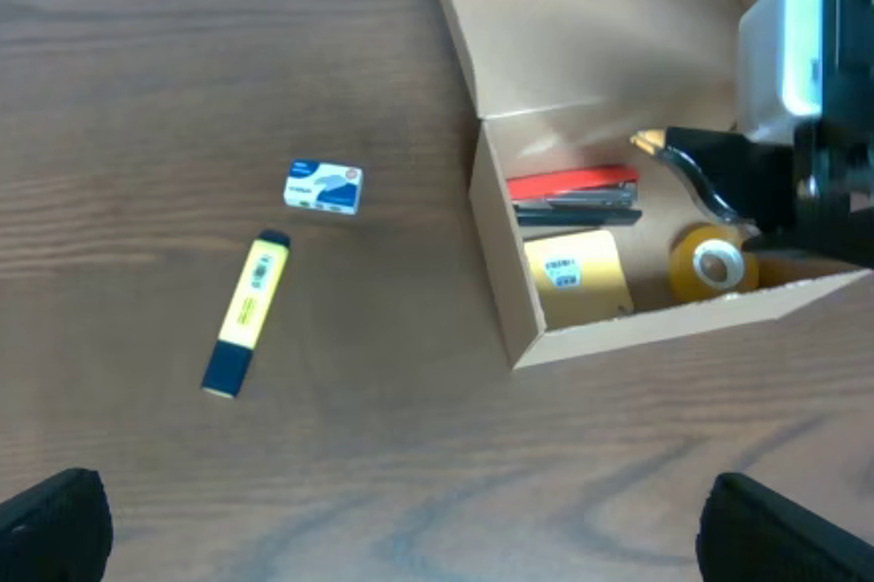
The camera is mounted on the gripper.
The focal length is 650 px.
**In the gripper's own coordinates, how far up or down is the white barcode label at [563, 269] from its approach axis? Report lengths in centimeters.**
Down 11.5 centimetres.

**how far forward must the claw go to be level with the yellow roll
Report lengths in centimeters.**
33.0 centimetres.

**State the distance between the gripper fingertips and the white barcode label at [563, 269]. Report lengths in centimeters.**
36.3 centimetres.

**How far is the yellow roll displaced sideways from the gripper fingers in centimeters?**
Right 21.8 centimetres.

